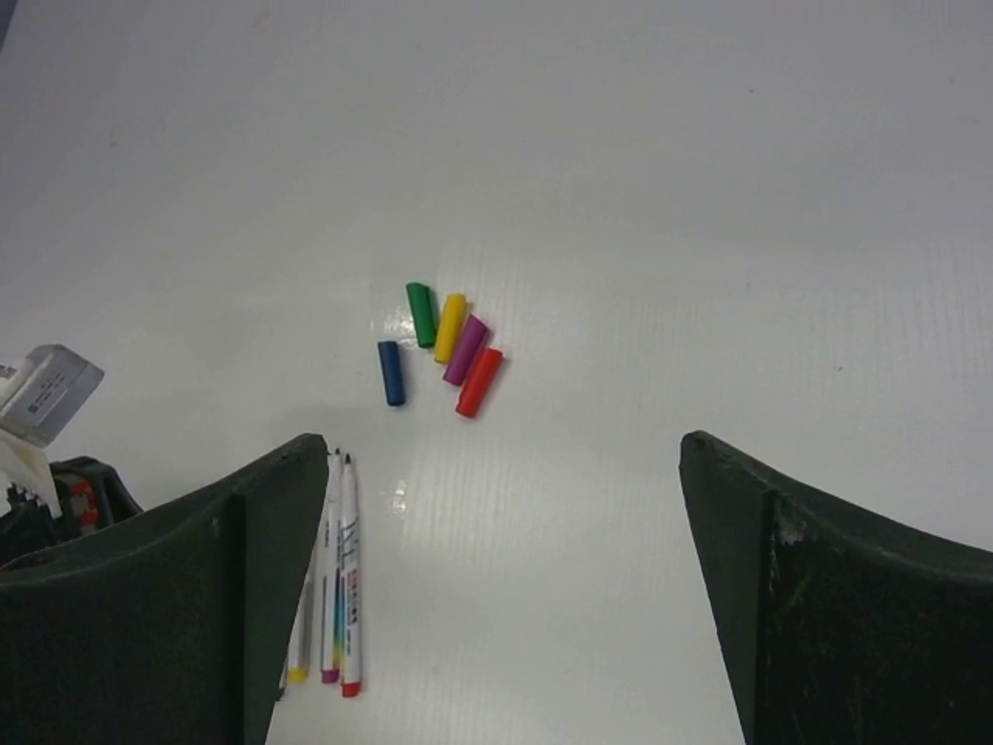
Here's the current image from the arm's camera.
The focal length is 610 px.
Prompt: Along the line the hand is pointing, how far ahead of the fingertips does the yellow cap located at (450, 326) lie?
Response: Approx. 16.8 centimeters

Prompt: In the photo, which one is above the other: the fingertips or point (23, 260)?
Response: Point (23, 260)

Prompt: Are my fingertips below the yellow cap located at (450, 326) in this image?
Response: Yes

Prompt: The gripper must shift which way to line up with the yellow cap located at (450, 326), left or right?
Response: Left

